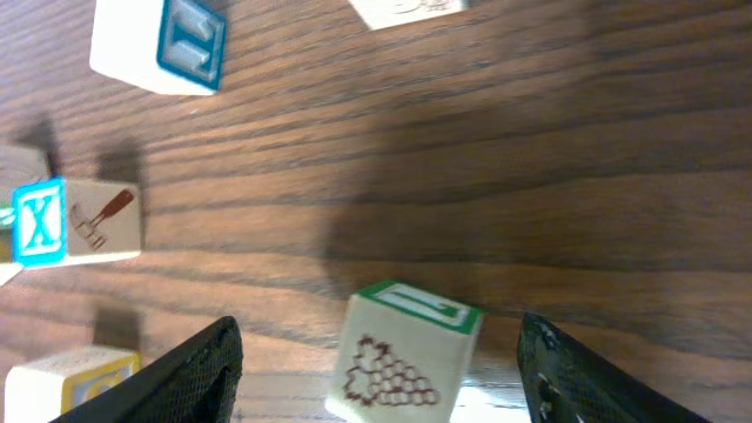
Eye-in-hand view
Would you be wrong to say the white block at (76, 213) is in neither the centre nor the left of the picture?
yes
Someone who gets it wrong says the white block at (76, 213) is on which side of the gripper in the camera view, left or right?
right
